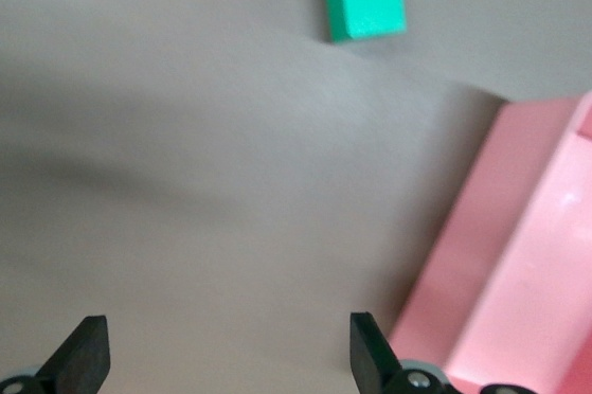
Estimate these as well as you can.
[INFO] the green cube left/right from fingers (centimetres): right 10.1
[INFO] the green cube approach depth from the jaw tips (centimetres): 18.6
